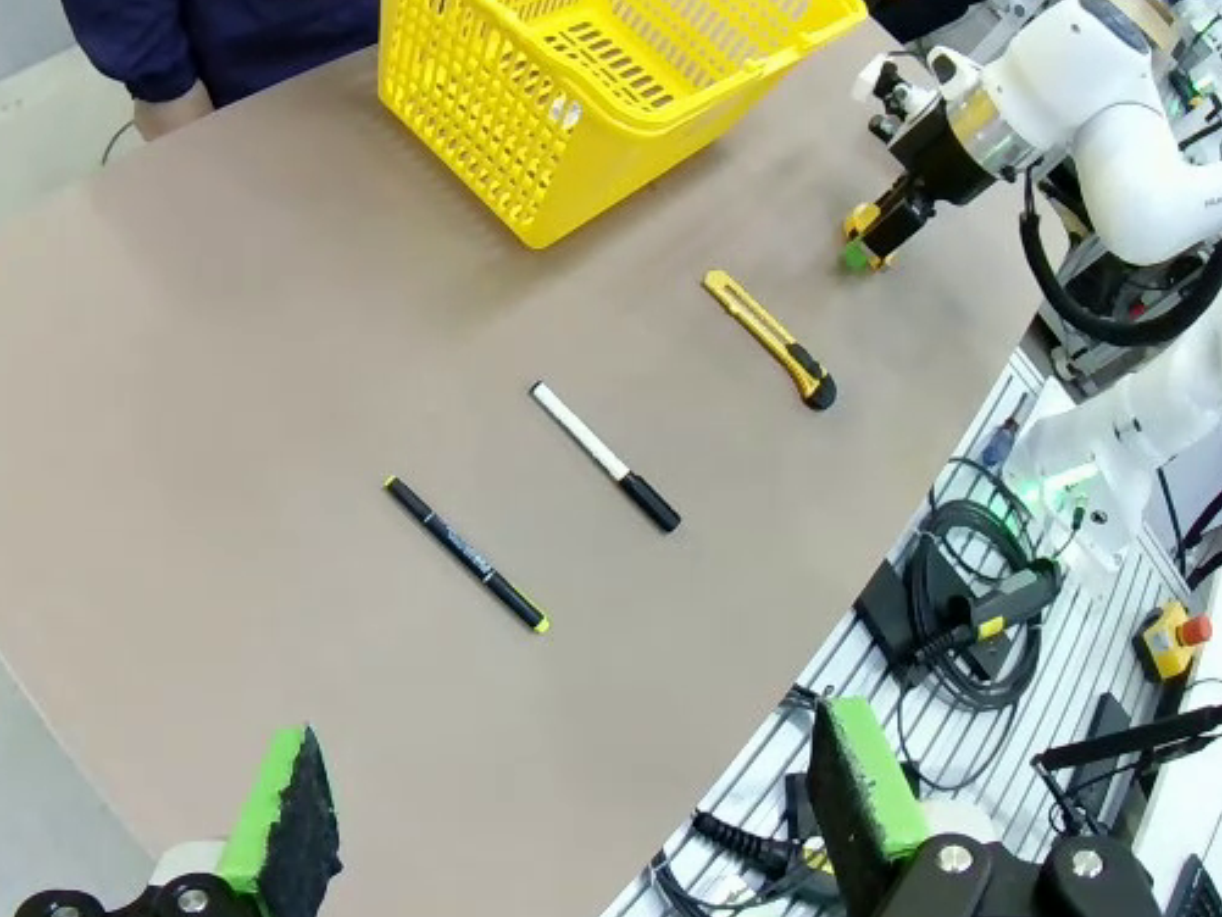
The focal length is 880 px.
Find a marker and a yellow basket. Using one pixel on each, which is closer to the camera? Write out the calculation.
Marker: pixel (630, 481), depth ≈ 59.5 cm
Yellow basket: pixel (589, 18), depth ≈ 78.3 cm
Compare the depths: 59.5 < 78.3
Closer to the camera: marker
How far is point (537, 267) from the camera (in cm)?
65.1
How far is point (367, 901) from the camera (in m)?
0.45
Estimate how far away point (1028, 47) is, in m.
0.55
